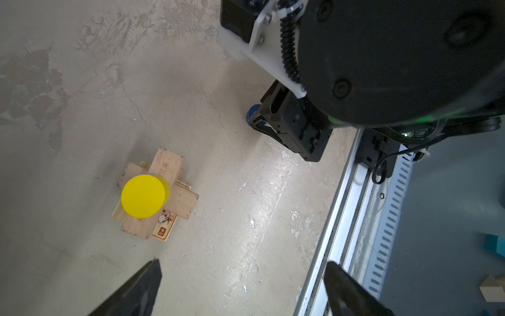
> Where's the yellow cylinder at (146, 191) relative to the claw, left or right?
Confirmed: left.
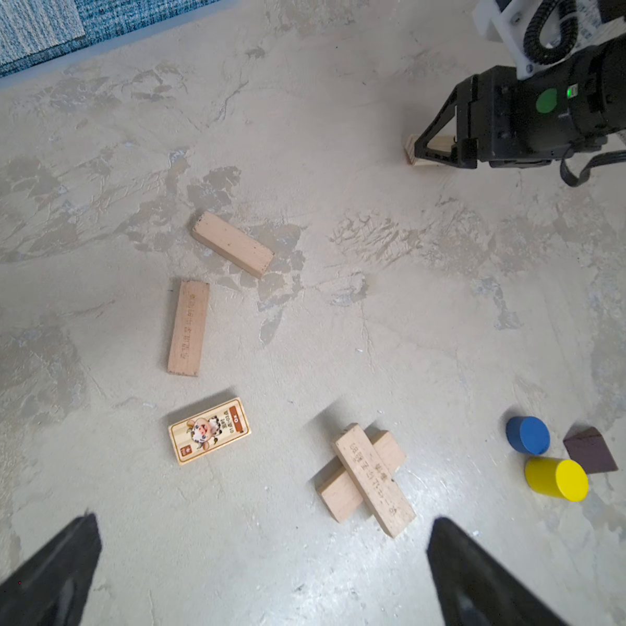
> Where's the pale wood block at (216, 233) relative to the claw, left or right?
Confirmed: left.
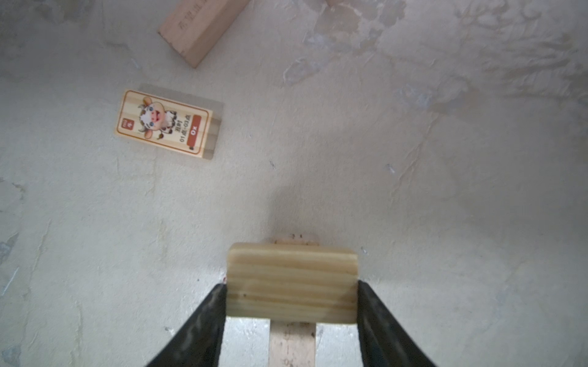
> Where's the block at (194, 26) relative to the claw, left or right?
Confirmed: left.
